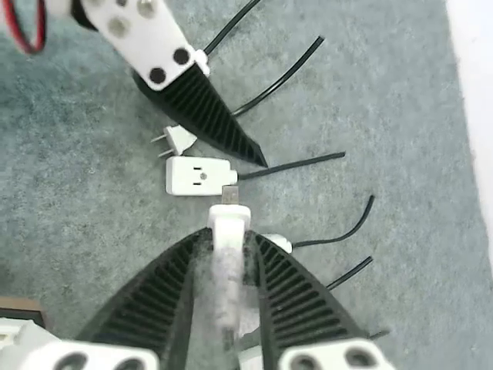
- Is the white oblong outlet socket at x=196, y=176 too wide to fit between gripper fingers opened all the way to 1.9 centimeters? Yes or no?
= Yes
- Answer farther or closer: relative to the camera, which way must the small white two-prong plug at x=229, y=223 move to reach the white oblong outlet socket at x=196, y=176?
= farther
